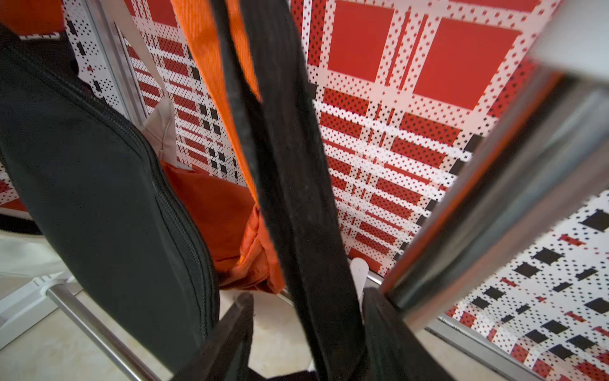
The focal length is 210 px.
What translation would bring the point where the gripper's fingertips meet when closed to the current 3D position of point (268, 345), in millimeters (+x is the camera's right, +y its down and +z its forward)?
(-56, 163, 213)

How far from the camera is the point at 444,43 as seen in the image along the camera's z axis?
22.0cm

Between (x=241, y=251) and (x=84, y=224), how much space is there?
119 millimetres

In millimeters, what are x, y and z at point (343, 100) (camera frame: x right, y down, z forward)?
(52, -115, 304)

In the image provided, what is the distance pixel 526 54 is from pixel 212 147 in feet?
1.738

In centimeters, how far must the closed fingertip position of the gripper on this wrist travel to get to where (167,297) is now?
12.0

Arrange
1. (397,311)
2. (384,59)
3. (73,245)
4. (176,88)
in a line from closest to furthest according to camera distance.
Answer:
(397,311)
(73,245)
(384,59)
(176,88)

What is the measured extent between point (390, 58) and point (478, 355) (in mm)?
443

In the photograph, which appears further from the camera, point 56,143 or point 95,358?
point 95,358

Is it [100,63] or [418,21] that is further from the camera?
[100,63]

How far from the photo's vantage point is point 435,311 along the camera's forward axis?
0.253 ft

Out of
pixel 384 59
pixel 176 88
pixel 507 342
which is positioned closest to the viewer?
pixel 384 59

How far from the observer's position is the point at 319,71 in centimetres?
29.8

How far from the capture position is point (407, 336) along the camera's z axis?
2.66 inches

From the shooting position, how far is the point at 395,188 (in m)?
0.336

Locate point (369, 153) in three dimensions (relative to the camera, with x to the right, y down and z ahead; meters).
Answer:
(0.096, -0.048, 0.328)

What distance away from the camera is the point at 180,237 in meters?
0.139

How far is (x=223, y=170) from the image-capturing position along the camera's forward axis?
1.760 feet

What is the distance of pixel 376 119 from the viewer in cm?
29.5

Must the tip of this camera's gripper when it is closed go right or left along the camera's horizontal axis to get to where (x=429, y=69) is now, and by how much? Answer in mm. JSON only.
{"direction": "right", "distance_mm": 137}

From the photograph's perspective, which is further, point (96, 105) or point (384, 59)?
point (384, 59)

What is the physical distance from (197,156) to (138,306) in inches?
17.59

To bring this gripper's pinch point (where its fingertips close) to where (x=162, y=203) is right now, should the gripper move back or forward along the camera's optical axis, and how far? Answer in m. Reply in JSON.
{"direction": "forward", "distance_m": 0.047}

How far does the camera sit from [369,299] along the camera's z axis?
89mm

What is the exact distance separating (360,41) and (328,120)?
0.346 ft

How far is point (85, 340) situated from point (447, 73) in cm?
54.8

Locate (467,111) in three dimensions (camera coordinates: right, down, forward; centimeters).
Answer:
(18.2, -8.0, 24.1)
